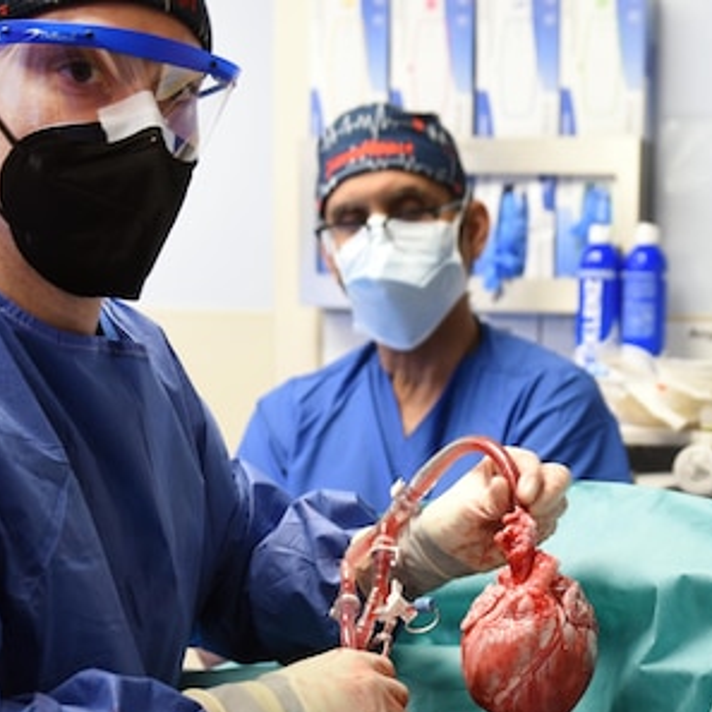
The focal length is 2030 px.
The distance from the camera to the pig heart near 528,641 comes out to 120 cm.
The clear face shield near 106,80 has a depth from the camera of 117 cm.
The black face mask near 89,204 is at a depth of 117 cm.
